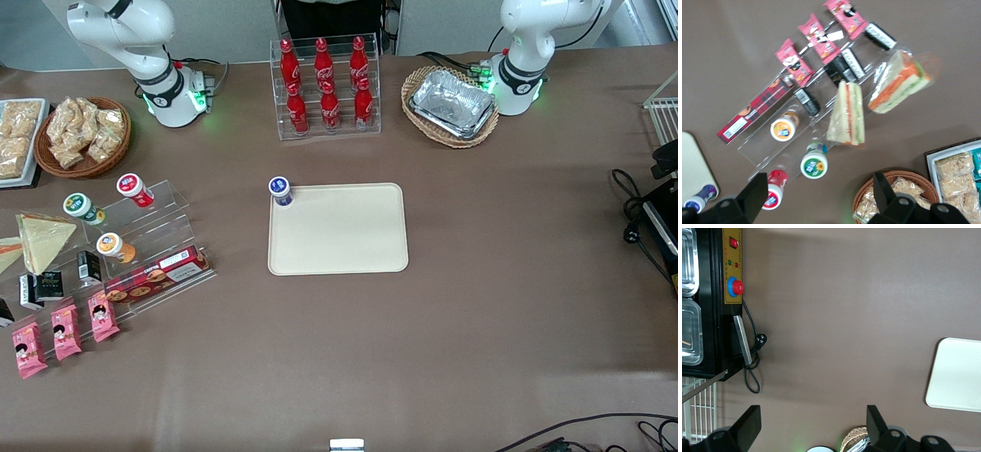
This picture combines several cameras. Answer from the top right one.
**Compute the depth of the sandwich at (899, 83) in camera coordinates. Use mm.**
338mm.

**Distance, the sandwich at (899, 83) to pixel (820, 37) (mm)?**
252mm.

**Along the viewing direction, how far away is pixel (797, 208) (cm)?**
66.5cm.

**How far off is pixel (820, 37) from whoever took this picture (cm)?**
47.0cm.

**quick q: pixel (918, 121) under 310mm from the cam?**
No.

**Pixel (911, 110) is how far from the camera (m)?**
0.587m.

